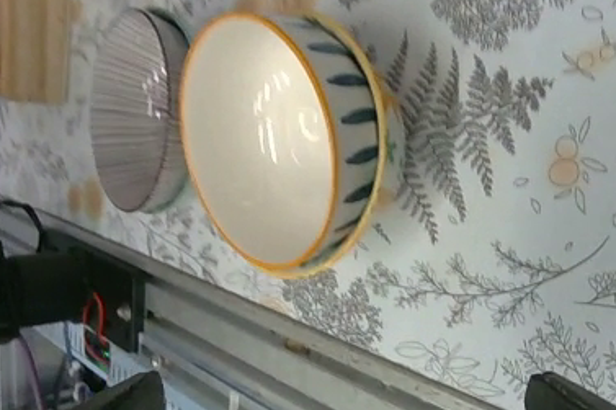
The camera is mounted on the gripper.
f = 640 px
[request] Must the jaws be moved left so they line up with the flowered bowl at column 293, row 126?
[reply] Yes
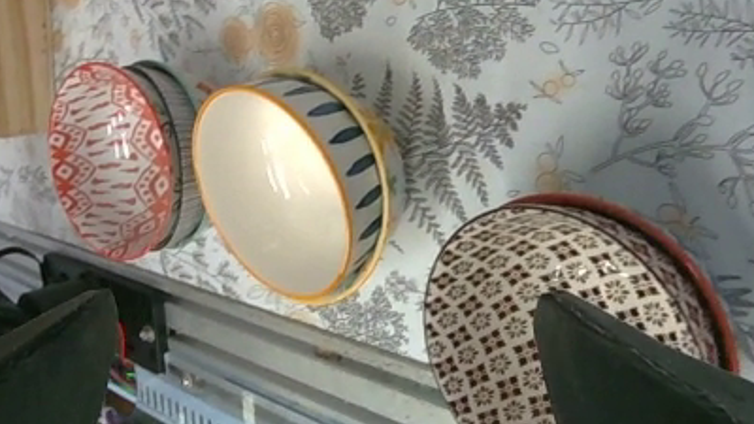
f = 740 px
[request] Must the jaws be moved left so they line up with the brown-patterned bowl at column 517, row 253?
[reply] No
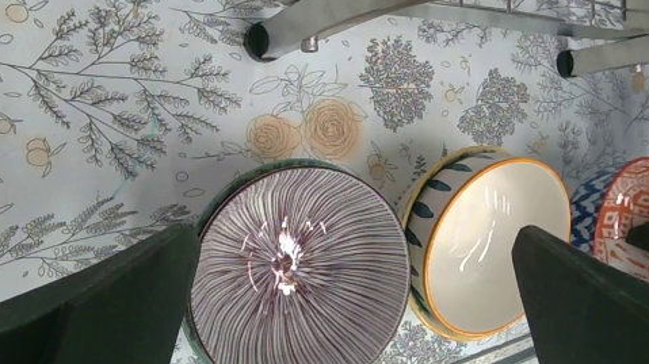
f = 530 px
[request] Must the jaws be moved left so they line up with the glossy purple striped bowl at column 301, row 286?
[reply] Yes
